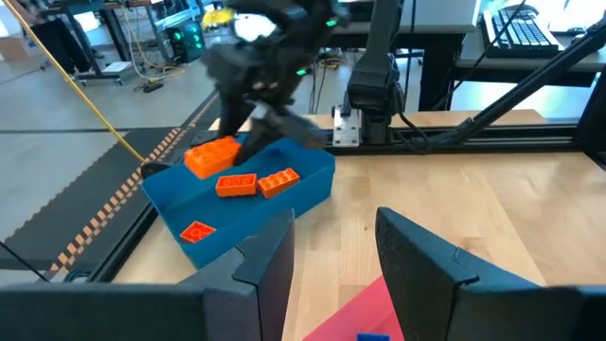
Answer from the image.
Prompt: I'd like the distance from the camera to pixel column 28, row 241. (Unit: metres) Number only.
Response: 1.701

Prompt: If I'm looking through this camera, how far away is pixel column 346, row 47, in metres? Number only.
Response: 0.889

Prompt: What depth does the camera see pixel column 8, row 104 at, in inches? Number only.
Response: 139.4

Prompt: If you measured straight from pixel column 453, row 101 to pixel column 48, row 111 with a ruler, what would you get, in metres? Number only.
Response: 4.052

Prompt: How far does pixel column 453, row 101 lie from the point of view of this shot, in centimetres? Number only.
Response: 82.7

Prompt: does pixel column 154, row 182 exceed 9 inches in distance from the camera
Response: Yep

